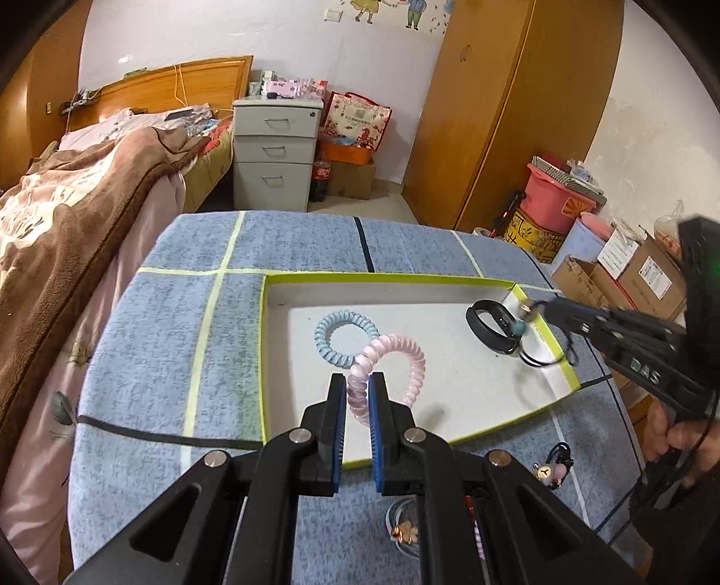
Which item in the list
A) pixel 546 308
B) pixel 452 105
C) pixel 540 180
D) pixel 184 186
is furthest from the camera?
pixel 452 105

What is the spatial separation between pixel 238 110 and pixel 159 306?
112.3cm

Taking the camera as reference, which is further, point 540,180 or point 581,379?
point 540,180

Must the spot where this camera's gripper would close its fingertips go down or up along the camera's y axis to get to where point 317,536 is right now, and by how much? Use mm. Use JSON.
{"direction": "down", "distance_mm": 99}

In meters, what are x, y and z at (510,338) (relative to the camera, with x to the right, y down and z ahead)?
(0.163, 0.030, 0.258)

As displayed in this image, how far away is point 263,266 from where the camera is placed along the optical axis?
10.58 inches

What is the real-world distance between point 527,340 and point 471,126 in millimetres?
1045

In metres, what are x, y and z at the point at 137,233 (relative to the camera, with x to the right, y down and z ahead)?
(-0.463, -0.163, 0.437)

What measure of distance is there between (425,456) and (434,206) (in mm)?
1378

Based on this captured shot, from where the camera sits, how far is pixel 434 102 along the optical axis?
1189 mm

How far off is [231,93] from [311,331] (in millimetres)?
1582

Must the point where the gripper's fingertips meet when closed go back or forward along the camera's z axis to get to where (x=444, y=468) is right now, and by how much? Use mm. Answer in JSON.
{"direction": "back", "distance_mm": 72}

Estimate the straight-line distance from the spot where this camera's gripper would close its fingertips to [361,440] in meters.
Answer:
0.066

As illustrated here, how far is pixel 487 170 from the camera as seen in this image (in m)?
0.897

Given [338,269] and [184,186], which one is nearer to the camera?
[338,269]

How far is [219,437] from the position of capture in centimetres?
15.0

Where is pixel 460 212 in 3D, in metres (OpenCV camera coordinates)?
(0.437, -0.408, 1.053)

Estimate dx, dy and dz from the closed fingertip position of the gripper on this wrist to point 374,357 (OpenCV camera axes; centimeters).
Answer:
(0.9, -1.2, 0.1)

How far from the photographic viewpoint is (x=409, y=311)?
0.265 m

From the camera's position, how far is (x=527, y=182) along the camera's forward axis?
91.0 cm

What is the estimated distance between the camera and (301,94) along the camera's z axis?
1.085 m

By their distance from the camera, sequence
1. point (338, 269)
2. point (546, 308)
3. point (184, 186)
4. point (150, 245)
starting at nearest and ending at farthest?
point (546, 308)
point (338, 269)
point (150, 245)
point (184, 186)

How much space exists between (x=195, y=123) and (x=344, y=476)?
4.914 feet

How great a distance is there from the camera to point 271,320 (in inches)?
8.82

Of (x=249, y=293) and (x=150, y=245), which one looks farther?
(x=150, y=245)

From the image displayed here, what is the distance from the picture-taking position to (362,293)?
0.252 meters
